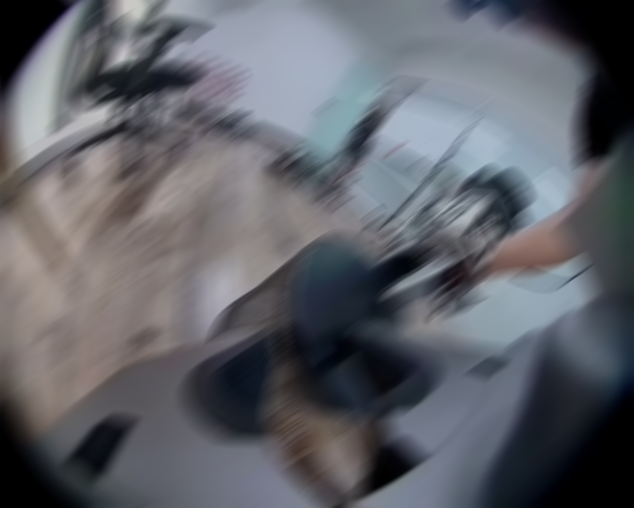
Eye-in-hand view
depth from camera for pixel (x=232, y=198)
60.3 centimetres, roughly.
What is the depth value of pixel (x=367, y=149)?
Roughly 223.3 centimetres from the viewpoint.
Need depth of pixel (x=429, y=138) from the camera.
118.6 centimetres or so.
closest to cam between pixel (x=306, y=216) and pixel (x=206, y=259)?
Pixel (x=206, y=259) is in front.
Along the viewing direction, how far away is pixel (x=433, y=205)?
It's 118.2 centimetres away.
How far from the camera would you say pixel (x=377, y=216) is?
It's 208.2 centimetres away.
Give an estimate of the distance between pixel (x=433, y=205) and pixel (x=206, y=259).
My estimate is 174.6 centimetres.
